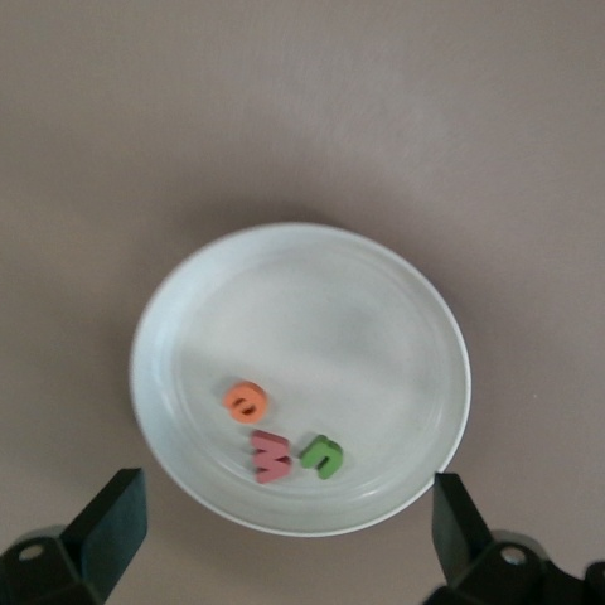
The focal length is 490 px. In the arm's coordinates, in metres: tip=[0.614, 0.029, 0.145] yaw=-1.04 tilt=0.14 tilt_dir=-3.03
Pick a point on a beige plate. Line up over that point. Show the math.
Beige plate: pixel (324, 314)
Where the gripper would land: (318, 346)
Gap right in the image ≈ 0.004 m
Gap up in the image ≈ 0.020 m
Image right, in the arm's axes = (cos(yaw), sin(yaw)) = (cos(-1.04), sin(-1.04)) = (0.506, -0.862)
Image up, in the arm's axes = (-sin(yaw), cos(yaw)) = (0.862, 0.506)
Move = gap right · image right + gap up · image up = 0.004 · (0.506, -0.862) + 0.020 · (0.862, 0.506) = (0.019, 0.007) m
Goal = tip + move = (0.614, 0.029) + (0.019, 0.007) = (0.633, 0.036) m
Length of the move = √(0.019² + 0.007²) = 0.02025 m
Lined up before the move (within 0.02 m)? 0.02025 ≥ 0.02, so no
